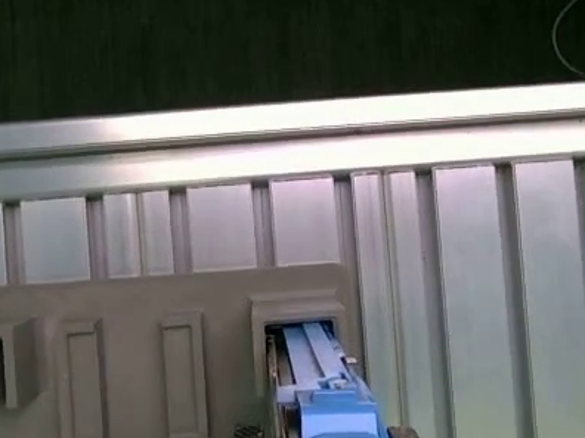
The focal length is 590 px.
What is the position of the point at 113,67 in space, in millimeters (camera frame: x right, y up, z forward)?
(-332, 282, 1067)

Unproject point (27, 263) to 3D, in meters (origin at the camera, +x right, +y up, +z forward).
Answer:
(-0.126, -0.021, 0.277)

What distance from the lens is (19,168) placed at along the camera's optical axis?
0.276 meters

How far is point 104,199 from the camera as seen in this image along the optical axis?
0.278 metres

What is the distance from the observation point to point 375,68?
109.5 centimetres

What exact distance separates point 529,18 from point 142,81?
2.466 feet

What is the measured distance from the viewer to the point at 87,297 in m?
0.270

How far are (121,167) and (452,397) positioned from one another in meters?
0.195

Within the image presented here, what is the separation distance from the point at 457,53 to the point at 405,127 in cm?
90.2

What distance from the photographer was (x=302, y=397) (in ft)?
0.466

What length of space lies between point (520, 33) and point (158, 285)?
105.7 cm

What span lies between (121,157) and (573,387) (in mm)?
248

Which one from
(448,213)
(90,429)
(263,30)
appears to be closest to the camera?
(90,429)

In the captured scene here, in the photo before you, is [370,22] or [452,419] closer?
[452,419]

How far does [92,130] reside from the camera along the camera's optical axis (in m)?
0.277

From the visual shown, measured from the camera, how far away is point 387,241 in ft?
0.937

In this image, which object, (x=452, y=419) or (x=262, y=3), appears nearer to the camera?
(x=452, y=419)

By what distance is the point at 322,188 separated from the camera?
0.283m

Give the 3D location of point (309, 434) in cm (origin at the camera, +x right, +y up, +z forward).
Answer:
(0.4, -4.6, 12.5)

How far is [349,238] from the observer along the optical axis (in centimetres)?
28.5

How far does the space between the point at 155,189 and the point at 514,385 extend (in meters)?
0.199

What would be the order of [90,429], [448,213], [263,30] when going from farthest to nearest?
[263,30], [448,213], [90,429]
